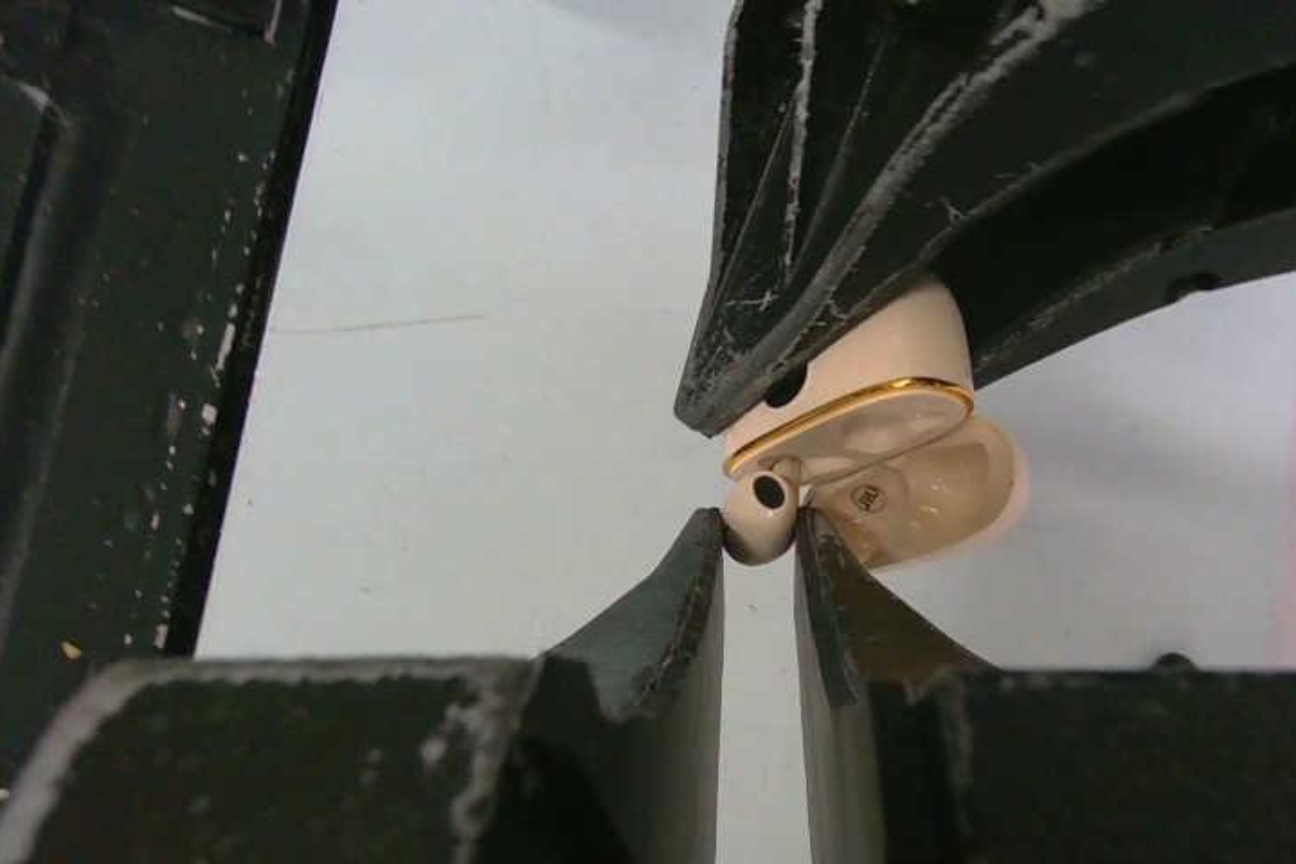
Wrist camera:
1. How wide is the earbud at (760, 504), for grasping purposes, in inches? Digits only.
0.5
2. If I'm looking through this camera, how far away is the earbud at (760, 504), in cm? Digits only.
13.8
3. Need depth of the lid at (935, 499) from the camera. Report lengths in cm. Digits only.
14.2
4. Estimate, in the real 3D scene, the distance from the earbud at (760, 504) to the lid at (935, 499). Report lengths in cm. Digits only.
3.2
